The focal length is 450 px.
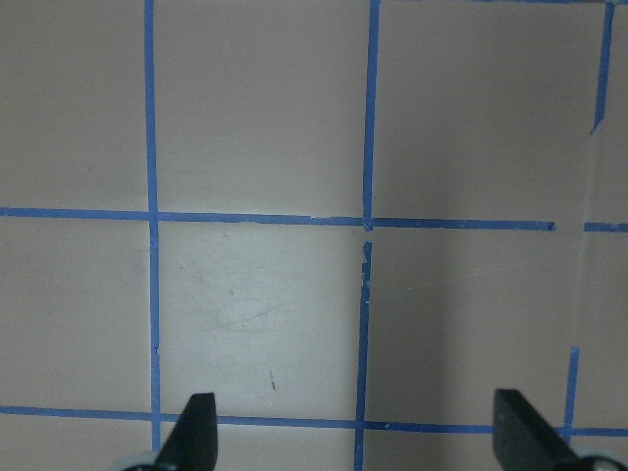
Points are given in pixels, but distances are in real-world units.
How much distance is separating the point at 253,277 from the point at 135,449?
0.257 m

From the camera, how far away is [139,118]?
0.497m

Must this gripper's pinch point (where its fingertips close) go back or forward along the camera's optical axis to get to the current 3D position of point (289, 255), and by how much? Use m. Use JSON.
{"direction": "forward", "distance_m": 0.351}

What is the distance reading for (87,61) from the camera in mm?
490

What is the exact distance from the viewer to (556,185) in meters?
0.492

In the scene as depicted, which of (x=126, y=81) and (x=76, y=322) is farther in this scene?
(x=76, y=322)

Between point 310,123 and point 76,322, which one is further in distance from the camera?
point 76,322

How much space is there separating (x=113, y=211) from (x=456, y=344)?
416 mm

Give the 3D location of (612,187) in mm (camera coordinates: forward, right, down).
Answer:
(491, 320, -54)

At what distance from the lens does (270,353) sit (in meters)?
0.526

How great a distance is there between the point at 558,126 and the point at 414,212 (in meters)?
0.177

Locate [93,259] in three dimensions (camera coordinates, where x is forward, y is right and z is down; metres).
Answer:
(0.518, -0.254, 0.025)

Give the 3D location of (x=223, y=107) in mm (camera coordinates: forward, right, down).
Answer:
(493, -101, -141)

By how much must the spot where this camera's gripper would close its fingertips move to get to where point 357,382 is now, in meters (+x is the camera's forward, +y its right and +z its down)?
(0.367, 0.035, 0.110)

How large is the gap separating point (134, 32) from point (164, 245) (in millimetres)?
231

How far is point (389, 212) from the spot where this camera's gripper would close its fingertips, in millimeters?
358

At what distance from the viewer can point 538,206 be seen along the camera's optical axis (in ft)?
1.625

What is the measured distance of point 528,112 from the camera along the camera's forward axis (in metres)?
0.483

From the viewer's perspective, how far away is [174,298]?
521mm

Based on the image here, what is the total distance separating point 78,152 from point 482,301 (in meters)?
0.480

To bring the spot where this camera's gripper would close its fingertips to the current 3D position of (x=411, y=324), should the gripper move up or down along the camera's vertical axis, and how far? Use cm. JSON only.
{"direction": "down", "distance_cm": 4.1}

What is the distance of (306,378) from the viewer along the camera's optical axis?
1.734 feet

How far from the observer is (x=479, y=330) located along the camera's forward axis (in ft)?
1.687

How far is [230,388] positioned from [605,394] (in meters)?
0.433

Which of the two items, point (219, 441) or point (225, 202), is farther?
point (219, 441)
